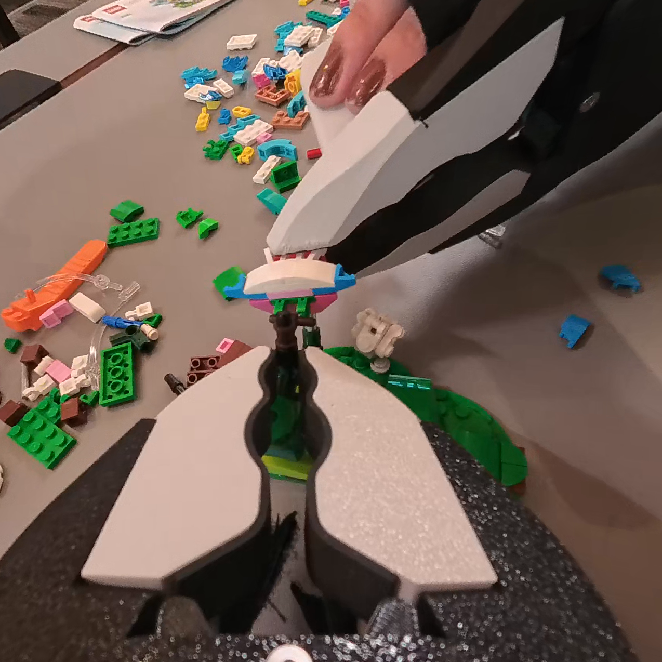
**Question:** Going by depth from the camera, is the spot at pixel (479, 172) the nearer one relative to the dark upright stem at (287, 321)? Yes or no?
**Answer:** No.

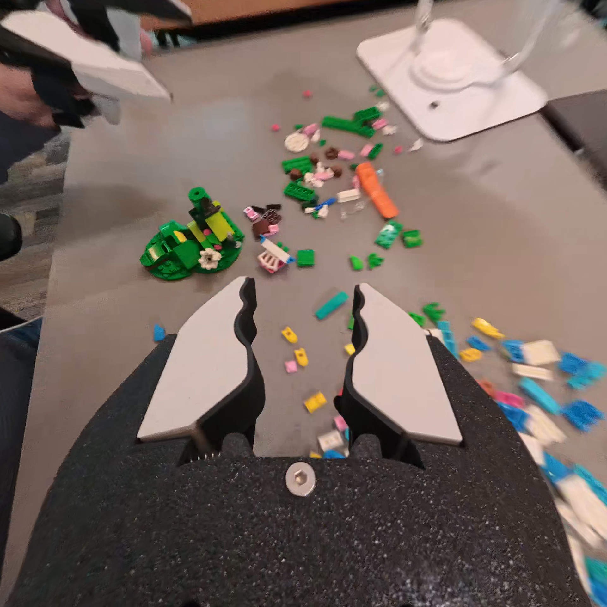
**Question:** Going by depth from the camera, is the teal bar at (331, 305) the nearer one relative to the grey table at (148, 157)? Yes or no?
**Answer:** Yes.

